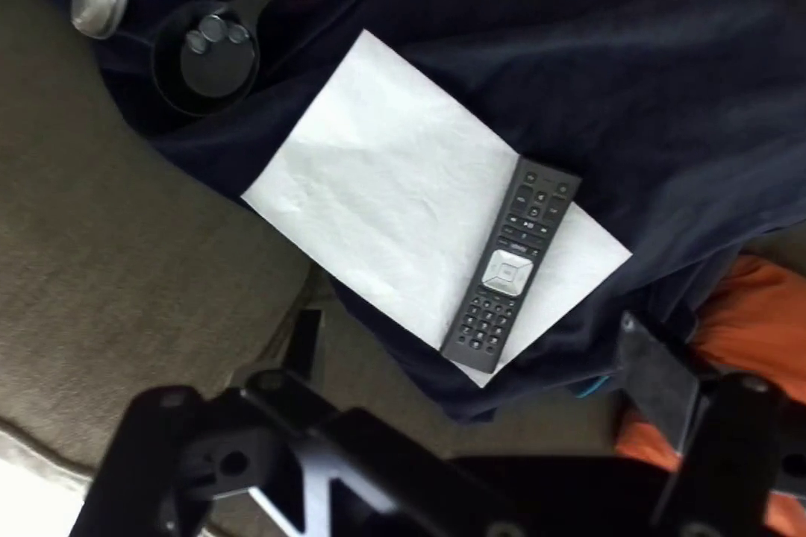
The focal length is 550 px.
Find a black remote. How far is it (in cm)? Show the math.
Location: (542, 187)
Edges: (469, 366), (550, 167)
Size in pixels = sqrt((550 - 469)**2 + (366 - 167)**2) = 215 px
Physical size ~ 18.1 cm
Depth = focal length * physical size / size in pixels = 550 * 18.1 / 215 = 46.3 cm
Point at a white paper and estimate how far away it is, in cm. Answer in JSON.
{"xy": [380, 187], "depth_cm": 46.0}
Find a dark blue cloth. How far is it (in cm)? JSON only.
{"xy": [669, 95], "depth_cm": 42.0}
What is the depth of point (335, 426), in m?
0.092
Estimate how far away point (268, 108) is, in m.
0.452
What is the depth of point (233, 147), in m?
0.469
